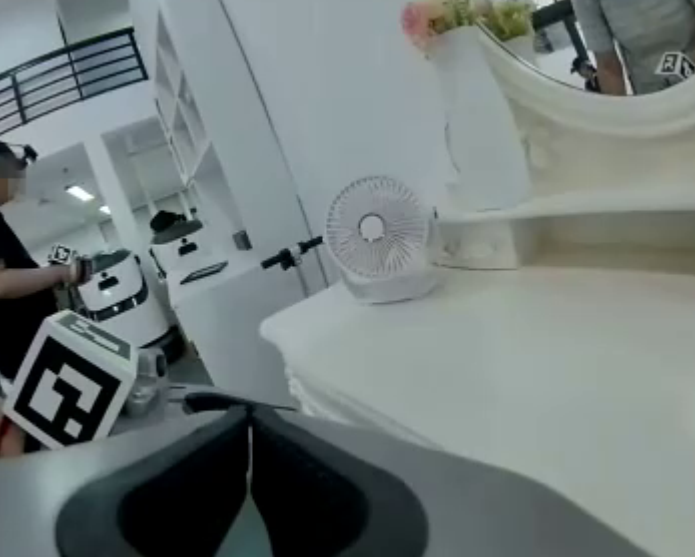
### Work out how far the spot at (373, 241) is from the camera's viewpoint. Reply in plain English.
Depth: 438 millimetres.

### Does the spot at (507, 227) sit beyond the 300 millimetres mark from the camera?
yes

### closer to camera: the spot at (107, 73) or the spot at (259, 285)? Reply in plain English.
The spot at (259, 285) is nearer.

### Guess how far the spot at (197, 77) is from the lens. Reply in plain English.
I'd estimate 888 millimetres.

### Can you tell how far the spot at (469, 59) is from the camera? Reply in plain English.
Around 349 millimetres.

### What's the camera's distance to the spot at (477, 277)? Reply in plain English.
The spot at (477, 277) sits about 462 millimetres away.

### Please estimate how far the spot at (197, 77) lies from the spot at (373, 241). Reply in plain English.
About 1005 millimetres.

